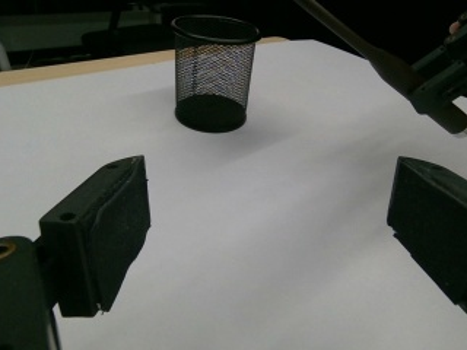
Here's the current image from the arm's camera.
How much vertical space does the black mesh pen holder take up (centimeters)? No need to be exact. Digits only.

10

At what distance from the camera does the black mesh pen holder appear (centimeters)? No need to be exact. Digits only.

29

